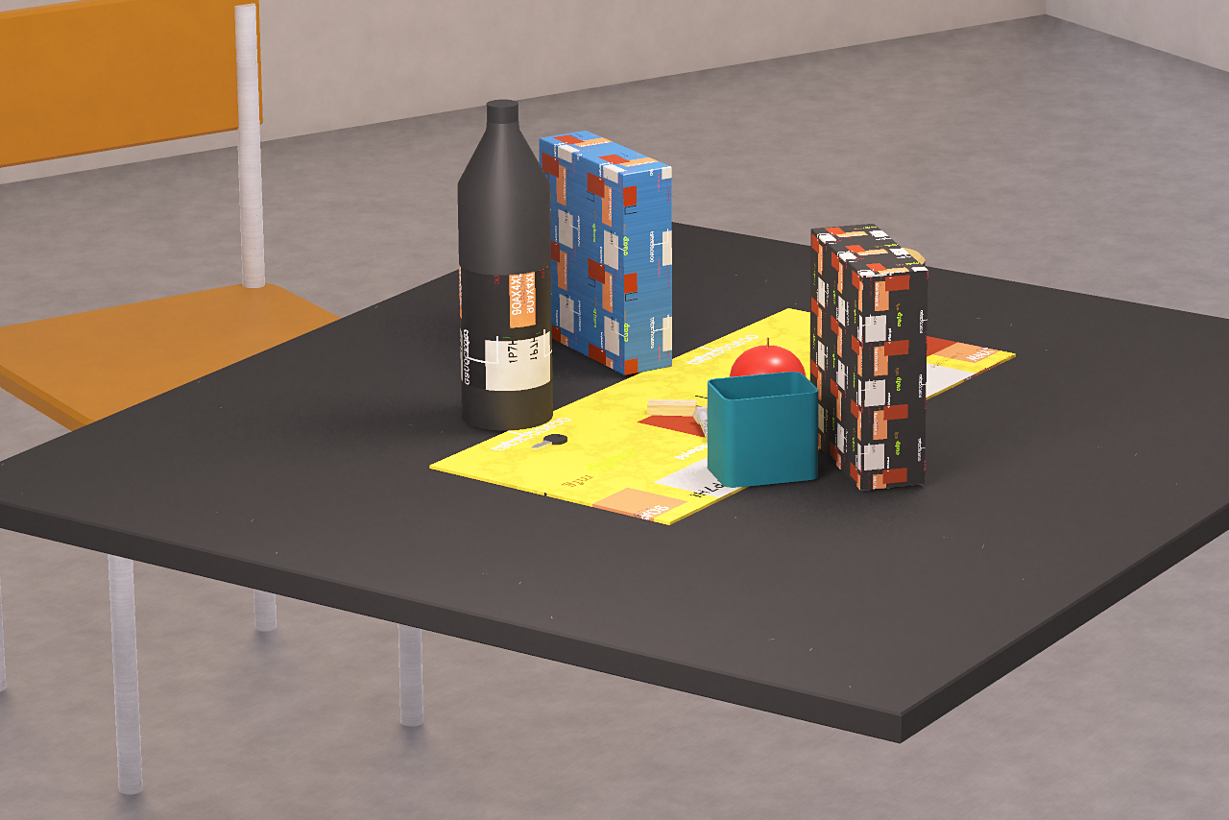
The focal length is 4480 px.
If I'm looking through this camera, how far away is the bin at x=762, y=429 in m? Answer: approximately 4.11 meters
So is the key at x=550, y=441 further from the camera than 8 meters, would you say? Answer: no
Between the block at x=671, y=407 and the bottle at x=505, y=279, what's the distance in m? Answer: approximately 0.22 meters
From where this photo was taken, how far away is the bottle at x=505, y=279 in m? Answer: approximately 4.23 meters
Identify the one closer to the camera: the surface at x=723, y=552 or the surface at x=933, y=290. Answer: the surface at x=723, y=552
